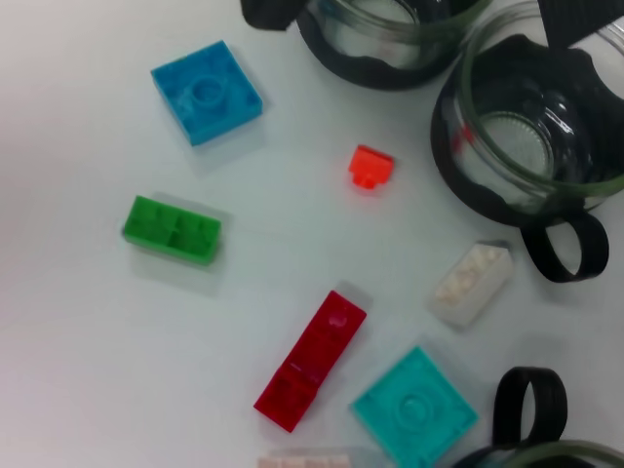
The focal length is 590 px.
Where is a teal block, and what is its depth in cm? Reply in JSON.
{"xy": [414, 406], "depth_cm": 20.1}
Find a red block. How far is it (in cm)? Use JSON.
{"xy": [312, 360], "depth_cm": 20.3}
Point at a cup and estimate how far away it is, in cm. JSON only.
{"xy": [541, 128], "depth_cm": 24.6}
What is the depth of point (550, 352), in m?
0.222
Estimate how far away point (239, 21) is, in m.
0.255
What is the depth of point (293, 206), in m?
0.230
